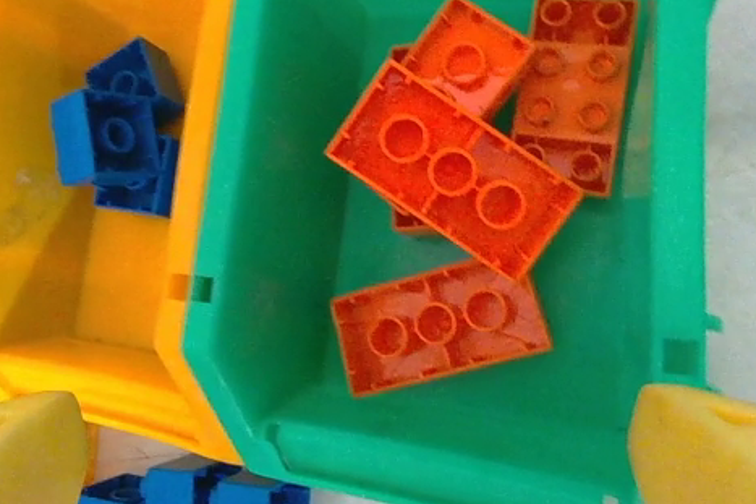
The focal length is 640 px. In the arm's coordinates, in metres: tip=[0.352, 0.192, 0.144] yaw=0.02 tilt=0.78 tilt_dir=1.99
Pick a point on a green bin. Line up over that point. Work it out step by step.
Green bin: pixel (675, 115)
Going straight down, the gripper lands at: (495, 377)
Offset right in the image ≈ 0.054 m
Offset up in the image ≈ 0.057 m
Image right, in the arm's axes = (cos(yaw), sin(yaw)) = (cos(0.02), sin(0.02)) = (1.000, 0.020)
Image up, in the arm's axes = (-sin(yaw), cos(yaw)) = (-0.020, 1.000)
Move = offset right * image right + offset up * image up = 0.054 * (1.000, 0.020) + 0.057 * (-0.020, 1.000) = (0.053, 0.058) m
Goal = tip + move = (0.352, 0.192) + (0.053, 0.058) = (0.405, 0.250) m
Distance to move = sqrt(0.053^2 + 0.058^2) = 0.079 m
Lined up already (within 0.02 m)? 0.079 >= 0.02, so no
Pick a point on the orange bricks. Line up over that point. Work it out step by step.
Orange bricks: pixel (452, 170)
Going straight down, the gripper lands at: (495, 377)
Offset right in the image ≈ 0.001 m
Offset up in the image ≈ 0.056 m
Image right, in the arm's axes = (cos(yaw), sin(yaw)) = (cos(0.02), sin(0.02)) = (1.000, 0.020)
Image up, in the arm's axes = (-sin(yaw), cos(yaw)) = (-0.020, 1.000)
Move = offset right * image right + offset up * image up = 0.001 * (1.000, 0.020) + 0.056 * (-0.020, 1.000) = (0.000, 0.056) m
Goal = tip + move = (0.352, 0.192) + (0.000, 0.056) = (0.352, 0.248) m
Distance to move = sqrt(0.000^2 + 0.056^2) = 0.056 m
Lined up already (within 0.02 m)? 0.056 >= 0.02, so no
